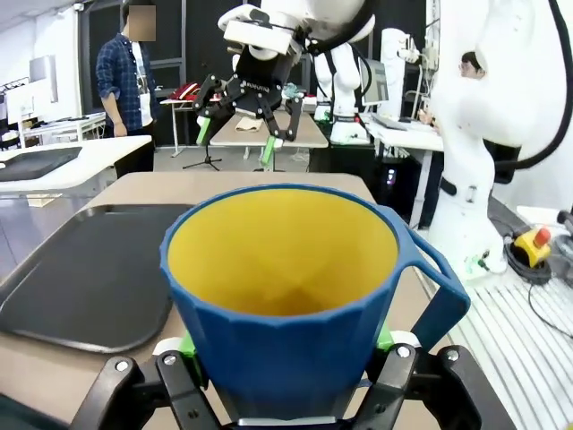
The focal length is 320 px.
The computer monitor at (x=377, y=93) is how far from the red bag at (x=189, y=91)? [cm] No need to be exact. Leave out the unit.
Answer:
243
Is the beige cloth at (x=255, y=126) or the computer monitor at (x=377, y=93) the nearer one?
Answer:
beige cloth
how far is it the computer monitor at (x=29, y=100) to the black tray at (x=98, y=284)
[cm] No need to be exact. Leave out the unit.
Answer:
412
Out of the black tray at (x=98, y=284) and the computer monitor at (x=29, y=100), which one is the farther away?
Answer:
computer monitor
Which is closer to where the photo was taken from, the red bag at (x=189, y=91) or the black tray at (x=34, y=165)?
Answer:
black tray
